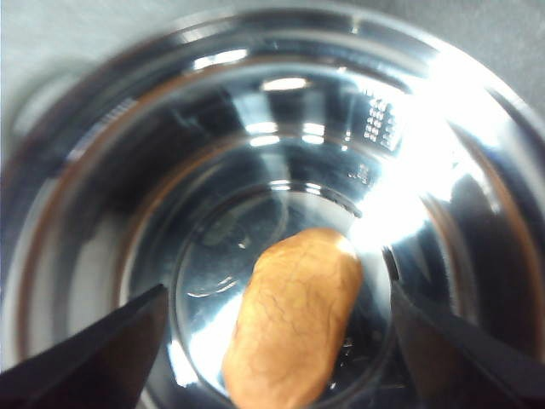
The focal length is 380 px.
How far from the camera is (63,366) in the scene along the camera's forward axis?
7.7cm

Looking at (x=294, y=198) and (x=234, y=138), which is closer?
(x=234, y=138)

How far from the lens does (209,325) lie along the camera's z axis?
9.14 inches

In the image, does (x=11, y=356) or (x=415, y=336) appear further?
(x=11, y=356)

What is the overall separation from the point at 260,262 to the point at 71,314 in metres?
0.096

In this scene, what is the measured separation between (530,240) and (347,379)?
0.406 ft

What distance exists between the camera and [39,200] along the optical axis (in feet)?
0.554

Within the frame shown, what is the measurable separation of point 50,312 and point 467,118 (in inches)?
7.56

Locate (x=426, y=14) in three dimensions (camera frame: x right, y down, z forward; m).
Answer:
(0.114, -0.148, 0.302)

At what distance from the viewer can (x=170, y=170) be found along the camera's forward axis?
0.730ft

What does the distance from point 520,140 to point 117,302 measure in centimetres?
20.9

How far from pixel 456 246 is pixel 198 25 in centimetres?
14.7

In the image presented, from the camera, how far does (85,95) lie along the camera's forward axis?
0.164 metres

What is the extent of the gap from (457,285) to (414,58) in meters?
0.107

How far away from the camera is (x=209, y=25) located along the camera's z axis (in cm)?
15.6

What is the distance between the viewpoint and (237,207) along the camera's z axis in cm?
24.2

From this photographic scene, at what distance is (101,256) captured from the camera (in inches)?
8.11

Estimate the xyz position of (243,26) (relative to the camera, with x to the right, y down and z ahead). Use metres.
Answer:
(-0.015, -0.072, 0.158)

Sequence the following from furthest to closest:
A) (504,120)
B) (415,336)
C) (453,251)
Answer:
1. (453,251)
2. (504,120)
3. (415,336)

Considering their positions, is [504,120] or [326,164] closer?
[504,120]

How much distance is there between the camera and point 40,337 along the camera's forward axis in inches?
6.60

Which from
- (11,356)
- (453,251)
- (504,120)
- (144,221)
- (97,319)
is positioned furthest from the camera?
(144,221)

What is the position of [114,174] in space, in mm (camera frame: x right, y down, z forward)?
(-83, -15, 194)
